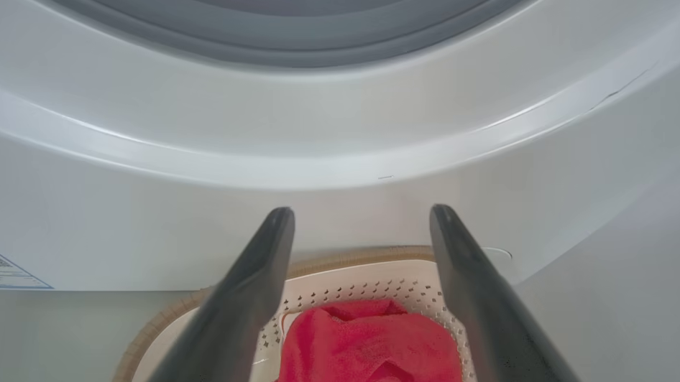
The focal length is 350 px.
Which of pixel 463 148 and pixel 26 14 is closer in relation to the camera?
pixel 26 14

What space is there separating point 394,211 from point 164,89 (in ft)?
0.576

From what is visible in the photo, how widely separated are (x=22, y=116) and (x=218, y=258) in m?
0.178

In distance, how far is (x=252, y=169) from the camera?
240 millimetres

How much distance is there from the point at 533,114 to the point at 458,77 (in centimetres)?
5.6

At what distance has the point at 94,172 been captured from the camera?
0.220 metres

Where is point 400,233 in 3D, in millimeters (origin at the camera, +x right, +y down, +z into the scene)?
(53, 38, 305)

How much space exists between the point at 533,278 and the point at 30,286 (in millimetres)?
611

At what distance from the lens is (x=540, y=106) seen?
0.203m

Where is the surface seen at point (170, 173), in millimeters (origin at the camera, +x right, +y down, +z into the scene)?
(-109, -11, 229)

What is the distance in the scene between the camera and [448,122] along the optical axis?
21.9 centimetres

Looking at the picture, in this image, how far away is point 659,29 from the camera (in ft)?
0.530

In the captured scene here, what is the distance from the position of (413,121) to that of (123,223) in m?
0.225

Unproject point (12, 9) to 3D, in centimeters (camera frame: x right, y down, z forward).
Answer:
(-14.7, -8.2, 15.5)

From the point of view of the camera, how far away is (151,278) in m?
0.361

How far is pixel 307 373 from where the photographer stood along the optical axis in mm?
273

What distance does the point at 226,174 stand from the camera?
23.7cm

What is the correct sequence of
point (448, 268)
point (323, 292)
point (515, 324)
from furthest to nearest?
point (323, 292)
point (448, 268)
point (515, 324)

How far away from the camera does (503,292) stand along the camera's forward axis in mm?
71

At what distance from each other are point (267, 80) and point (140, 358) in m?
0.216

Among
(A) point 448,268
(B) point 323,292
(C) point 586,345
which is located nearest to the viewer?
(A) point 448,268

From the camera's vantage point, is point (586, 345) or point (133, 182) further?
point (586, 345)

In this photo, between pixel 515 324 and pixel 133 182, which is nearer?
pixel 515 324
